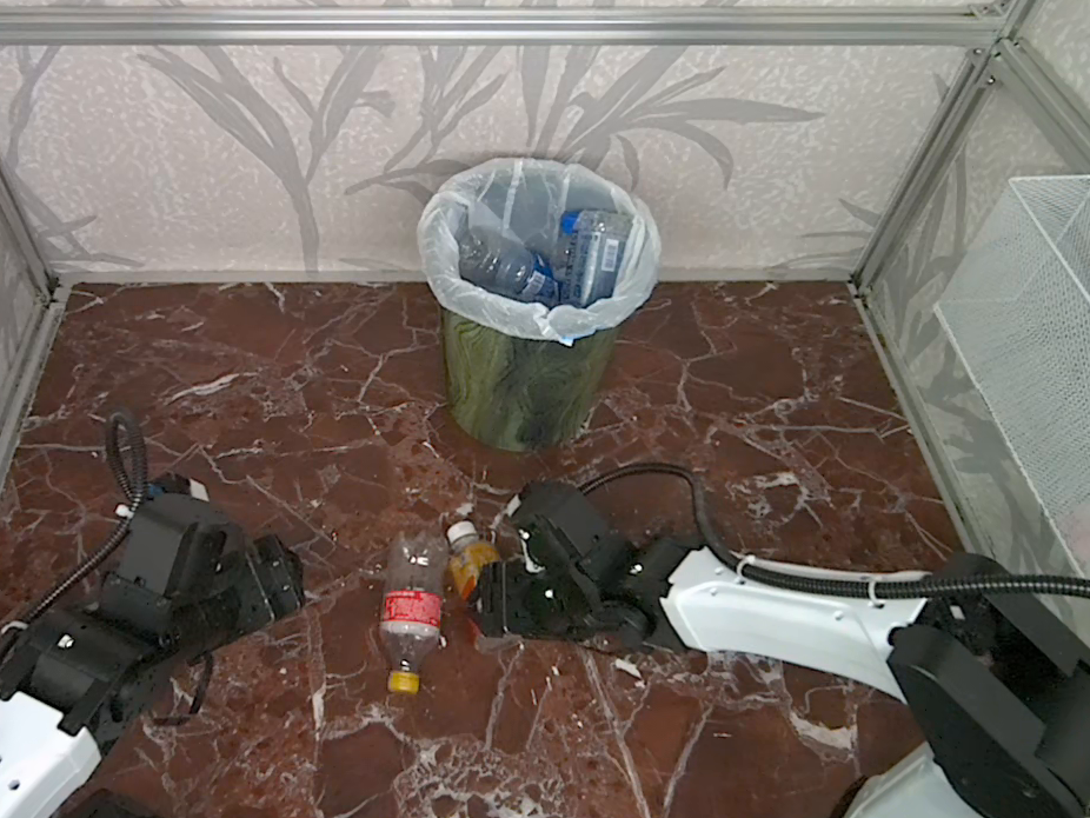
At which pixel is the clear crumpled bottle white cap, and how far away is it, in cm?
(490, 255), 97.8 cm
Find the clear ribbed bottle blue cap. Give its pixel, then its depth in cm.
(598, 239), 91.3 cm
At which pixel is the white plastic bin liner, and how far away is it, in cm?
(536, 188), 98.8 cm
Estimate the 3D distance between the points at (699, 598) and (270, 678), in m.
0.470
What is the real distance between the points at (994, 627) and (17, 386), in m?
1.119
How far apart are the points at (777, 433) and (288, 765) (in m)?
0.688
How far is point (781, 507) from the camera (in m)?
1.012
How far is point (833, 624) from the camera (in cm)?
51.8
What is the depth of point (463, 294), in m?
0.861
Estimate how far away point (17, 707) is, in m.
0.506
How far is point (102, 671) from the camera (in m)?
0.522
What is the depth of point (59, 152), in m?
1.116
